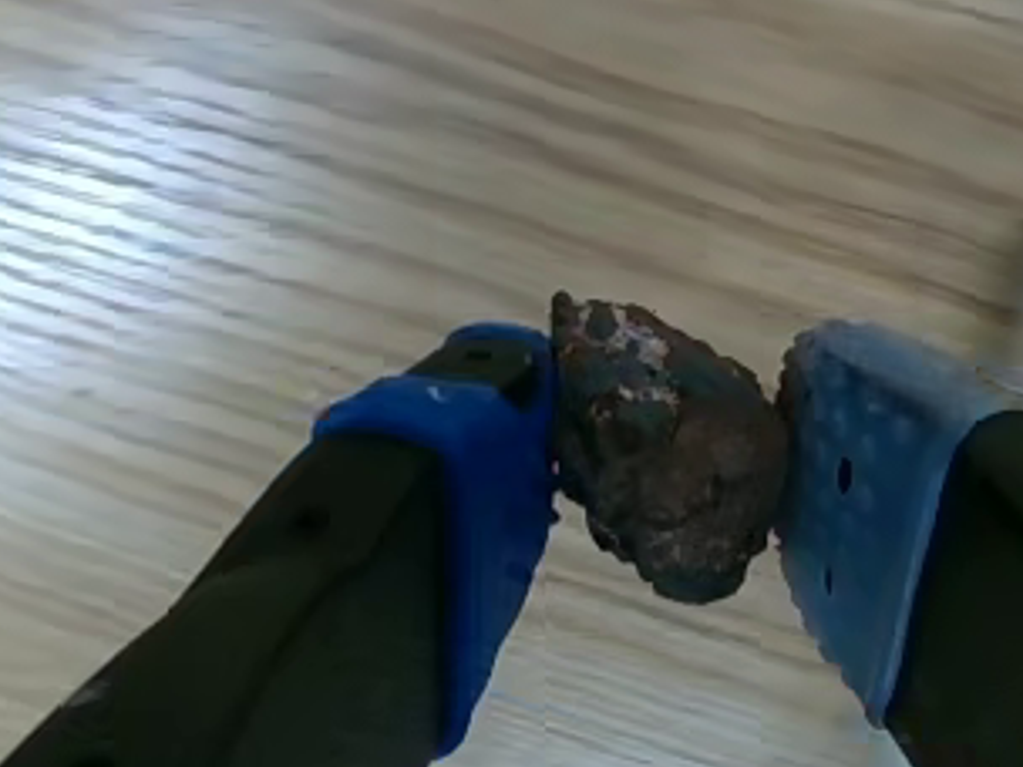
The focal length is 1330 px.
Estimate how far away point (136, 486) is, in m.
0.17
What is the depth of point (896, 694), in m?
0.12
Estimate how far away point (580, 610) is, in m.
0.16
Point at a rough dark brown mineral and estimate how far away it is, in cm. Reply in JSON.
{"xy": [667, 435], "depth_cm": 12.9}
